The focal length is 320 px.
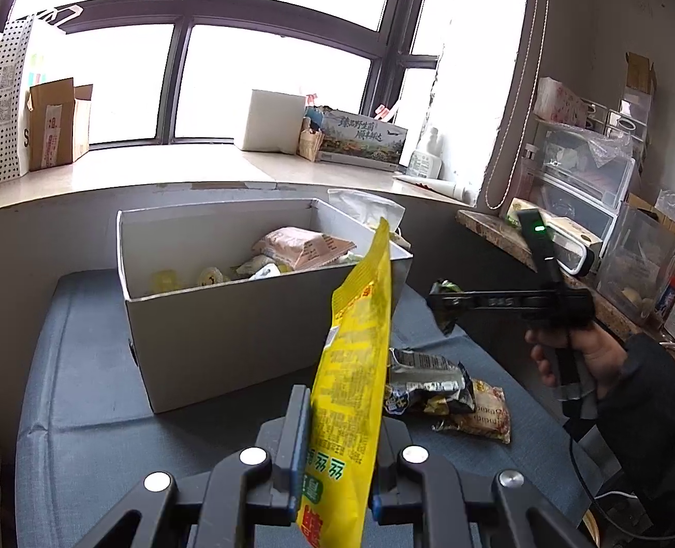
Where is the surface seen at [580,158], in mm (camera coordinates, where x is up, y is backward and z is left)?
(352, -659, -676)

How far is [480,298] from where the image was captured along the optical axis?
11.01 inches

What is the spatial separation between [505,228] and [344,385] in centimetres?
77.0

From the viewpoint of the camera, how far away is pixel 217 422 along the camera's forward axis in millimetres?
241

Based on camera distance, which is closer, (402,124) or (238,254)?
(238,254)

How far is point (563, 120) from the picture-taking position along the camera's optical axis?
2.176 feet

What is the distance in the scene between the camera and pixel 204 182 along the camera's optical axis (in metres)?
0.45

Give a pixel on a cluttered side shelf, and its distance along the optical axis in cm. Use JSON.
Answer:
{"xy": [598, 244], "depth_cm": 56.2}

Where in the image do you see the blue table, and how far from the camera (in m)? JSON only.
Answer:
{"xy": [81, 394], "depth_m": 0.214}

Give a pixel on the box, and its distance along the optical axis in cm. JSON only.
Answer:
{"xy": [236, 337], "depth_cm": 24.8}

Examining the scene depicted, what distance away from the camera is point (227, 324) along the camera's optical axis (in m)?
0.23

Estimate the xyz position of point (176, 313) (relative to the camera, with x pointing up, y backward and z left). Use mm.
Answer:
(-26, -203, 114)

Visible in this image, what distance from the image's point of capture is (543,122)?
698 mm

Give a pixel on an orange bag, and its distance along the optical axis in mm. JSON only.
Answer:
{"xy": [484, 415], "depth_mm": 286}

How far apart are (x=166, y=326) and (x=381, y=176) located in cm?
74.8

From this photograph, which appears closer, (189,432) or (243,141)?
(189,432)

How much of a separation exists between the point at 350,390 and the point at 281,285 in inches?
6.84

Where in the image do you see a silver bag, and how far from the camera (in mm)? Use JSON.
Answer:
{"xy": [422, 379], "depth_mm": 304}

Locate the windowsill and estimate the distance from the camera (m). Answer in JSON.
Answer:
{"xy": [132, 172], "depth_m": 0.463}

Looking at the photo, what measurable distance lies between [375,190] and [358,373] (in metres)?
0.57

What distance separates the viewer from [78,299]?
1.087 ft

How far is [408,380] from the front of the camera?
30.5 cm

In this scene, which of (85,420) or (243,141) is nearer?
(85,420)
